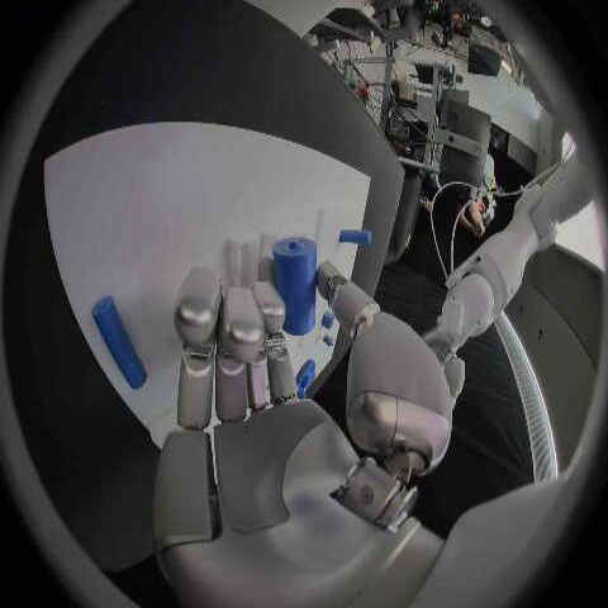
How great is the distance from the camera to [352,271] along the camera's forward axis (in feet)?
1.221

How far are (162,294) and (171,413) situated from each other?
0.335ft

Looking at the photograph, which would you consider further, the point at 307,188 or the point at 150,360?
the point at 307,188

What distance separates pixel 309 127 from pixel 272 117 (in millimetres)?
50

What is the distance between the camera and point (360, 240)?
23.0 centimetres

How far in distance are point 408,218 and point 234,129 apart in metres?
1.535

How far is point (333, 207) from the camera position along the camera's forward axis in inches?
8.69

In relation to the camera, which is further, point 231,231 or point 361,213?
point 361,213

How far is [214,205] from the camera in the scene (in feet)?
0.348

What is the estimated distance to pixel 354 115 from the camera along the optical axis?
0.594ft

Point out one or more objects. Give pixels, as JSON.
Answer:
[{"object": "long blue peg", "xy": [120, 340]}, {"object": "short upright blue cylinder", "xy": [294, 285]}]

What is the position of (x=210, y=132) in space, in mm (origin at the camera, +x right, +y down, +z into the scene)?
(-60, -91, 82)

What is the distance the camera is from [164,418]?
0.121 m

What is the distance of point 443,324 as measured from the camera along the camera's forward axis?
0.252 metres

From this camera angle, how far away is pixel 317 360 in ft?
1.305

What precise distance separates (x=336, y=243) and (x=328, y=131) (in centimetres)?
13.4

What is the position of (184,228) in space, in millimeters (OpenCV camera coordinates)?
(-79, -40, 95)

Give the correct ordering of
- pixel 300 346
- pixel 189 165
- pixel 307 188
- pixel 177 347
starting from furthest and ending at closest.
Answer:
pixel 300 346 > pixel 307 188 > pixel 177 347 > pixel 189 165
